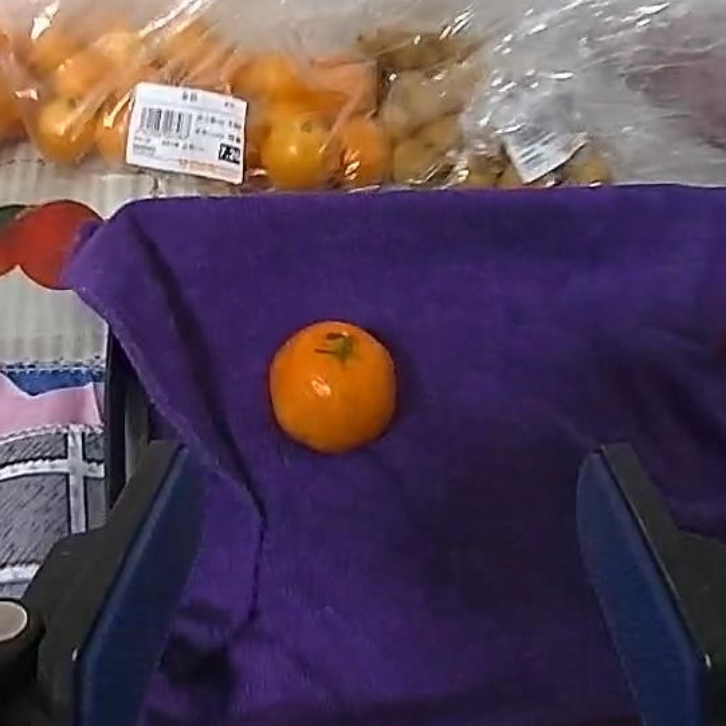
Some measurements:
How about the orange near [333, 381], does it exceed 30 mm across? yes
what is distance between the orange near [333, 381] and the purple towel near [392, 611] approx. 77 mm
